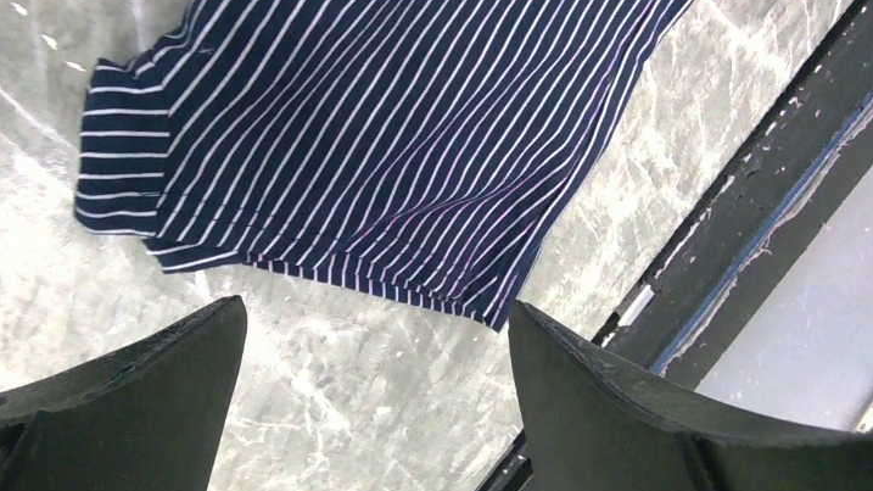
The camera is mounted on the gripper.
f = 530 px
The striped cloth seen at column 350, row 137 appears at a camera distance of 20.5 centimetres.
